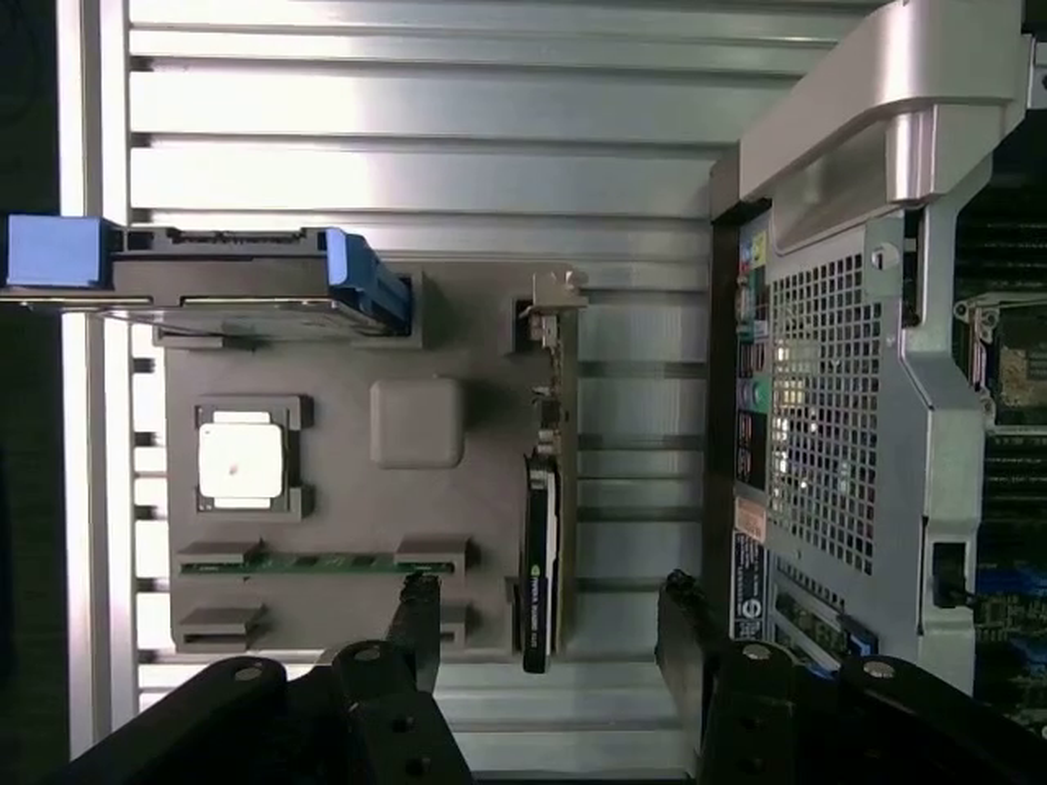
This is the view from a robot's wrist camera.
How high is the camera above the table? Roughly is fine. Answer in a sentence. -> It's 350 millimeters up.
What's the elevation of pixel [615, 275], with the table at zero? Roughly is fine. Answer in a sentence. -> Its height is 0 millimeters.
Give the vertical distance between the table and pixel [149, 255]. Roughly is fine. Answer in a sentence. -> It's 156 millimeters up.
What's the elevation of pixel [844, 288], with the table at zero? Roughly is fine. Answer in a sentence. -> It's 120 millimeters up.
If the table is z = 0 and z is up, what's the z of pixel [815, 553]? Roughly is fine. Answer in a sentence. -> It's 102 millimeters up.
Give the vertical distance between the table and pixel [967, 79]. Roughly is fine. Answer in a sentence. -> Its height is 168 millimeters.
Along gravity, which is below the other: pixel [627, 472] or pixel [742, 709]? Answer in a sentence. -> It's pixel [627, 472].
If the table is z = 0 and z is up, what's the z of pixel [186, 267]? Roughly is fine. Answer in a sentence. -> Its height is 157 millimeters.
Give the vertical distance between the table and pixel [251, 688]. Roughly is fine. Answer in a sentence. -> It's 260 millimeters up.
